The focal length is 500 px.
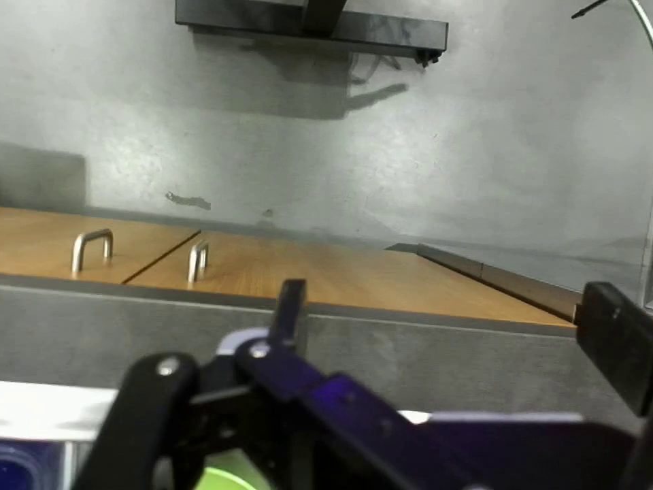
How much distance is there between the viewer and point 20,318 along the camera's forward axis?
301 millimetres

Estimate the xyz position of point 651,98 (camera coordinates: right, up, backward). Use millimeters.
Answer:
(854, 386, -1269)

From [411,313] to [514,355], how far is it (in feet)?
0.249

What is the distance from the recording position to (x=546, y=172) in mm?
1249

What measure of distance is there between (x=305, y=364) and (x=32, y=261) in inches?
19.19

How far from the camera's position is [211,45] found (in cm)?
112.5

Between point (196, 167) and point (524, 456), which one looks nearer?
point (524, 456)

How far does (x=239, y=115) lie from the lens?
1148 millimetres

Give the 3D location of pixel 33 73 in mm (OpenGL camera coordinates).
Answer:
(-616, 361, -1092)

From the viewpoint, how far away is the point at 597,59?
1.237m

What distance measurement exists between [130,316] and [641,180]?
1387 mm

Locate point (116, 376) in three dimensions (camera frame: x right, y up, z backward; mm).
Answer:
(-127, -80, -312)

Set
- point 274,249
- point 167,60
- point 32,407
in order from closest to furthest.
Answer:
point 32,407
point 274,249
point 167,60

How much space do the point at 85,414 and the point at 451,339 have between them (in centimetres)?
23.4

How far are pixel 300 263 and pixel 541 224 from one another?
0.803 meters

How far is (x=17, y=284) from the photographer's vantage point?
0.302m

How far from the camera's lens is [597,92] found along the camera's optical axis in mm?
1245

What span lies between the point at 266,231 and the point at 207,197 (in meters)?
0.156

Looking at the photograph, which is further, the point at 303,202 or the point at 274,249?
the point at 303,202

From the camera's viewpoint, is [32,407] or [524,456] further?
[32,407]

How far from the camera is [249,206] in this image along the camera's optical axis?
1.171 meters

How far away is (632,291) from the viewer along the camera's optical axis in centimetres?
131.2

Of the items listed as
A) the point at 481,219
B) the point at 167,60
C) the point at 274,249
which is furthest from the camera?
the point at 481,219
